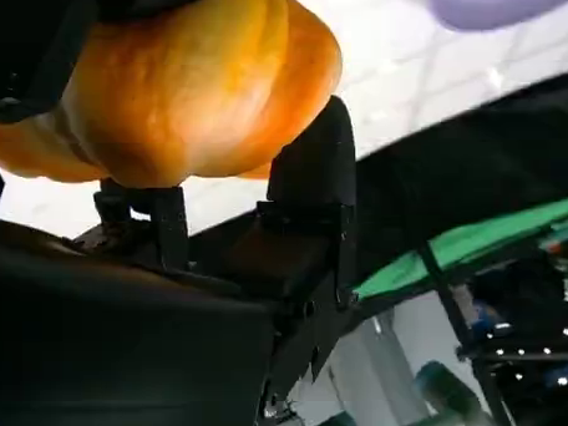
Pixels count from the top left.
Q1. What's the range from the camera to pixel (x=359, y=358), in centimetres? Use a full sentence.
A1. In camera coordinates, pixel (x=359, y=358) has a depth of 219 centimetres.

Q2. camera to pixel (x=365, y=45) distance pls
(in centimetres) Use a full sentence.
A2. In this image, the depth of pixel (x=365, y=45) is roughly 32 centimetres.

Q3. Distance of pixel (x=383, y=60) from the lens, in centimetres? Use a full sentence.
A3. The z-distance from the camera to pixel (x=383, y=60) is 35 centimetres.

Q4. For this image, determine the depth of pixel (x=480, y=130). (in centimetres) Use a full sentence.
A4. Pixel (x=480, y=130) sits 90 centimetres from the camera.

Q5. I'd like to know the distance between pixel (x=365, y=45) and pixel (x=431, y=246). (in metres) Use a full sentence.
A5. Between pixel (x=365, y=45) and pixel (x=431, y=246), the distance is 0.60 metres.

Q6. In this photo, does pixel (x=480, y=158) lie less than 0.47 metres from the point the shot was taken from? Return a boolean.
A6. False

